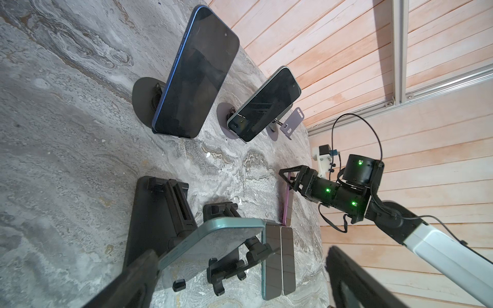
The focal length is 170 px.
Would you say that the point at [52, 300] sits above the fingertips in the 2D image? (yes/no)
No.
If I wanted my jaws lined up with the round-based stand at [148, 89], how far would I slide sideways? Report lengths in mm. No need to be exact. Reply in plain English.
Measured left/right from the fingertips, the round-based stand at [148, 89] sits 139 millimeters left.
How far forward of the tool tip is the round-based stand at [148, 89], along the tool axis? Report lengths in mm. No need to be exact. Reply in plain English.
Projected onto the approach axis, the distance from the fingertips to the round-based stand at [148, 89] comes to 207 millimeters.
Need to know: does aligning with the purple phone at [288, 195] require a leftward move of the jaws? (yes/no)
No
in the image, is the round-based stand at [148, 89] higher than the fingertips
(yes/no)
Yes.
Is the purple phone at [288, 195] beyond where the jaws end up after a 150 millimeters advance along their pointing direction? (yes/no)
Yes
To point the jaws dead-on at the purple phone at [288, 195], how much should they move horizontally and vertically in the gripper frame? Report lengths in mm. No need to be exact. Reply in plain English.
To line the gripper up with the purple phone at [288, 195] in its own frame, it should move 135 millimeters right and 232 millimeters down.
